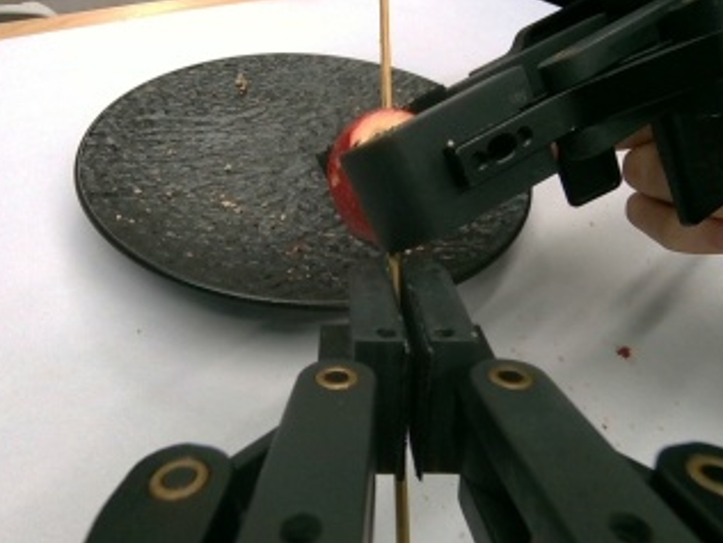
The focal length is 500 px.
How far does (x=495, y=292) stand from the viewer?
21.5 centimetres

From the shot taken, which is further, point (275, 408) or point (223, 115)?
point (223, 115)

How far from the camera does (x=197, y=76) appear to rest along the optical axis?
0.279m

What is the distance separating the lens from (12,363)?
164 millimetres

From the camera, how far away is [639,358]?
0.197m

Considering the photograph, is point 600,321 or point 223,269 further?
point 600,321

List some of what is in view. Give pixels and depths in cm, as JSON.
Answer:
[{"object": "round black textured plate", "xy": [202, 177], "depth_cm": 22.9}]

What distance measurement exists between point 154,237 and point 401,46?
29.2 cm

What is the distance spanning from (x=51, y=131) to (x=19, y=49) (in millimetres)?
115

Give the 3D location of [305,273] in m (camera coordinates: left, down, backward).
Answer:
(0.021, 0.001, -0.187)

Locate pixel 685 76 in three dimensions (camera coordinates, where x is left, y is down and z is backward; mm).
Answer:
(-60, -36, -93)

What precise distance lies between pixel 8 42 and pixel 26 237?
0.214 m

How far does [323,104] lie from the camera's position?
289 millimetres

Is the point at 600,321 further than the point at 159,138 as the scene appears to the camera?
No

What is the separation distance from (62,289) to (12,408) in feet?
0.168

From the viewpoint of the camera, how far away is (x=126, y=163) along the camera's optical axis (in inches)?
8.60

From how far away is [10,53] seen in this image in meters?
0.318

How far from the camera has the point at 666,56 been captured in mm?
94
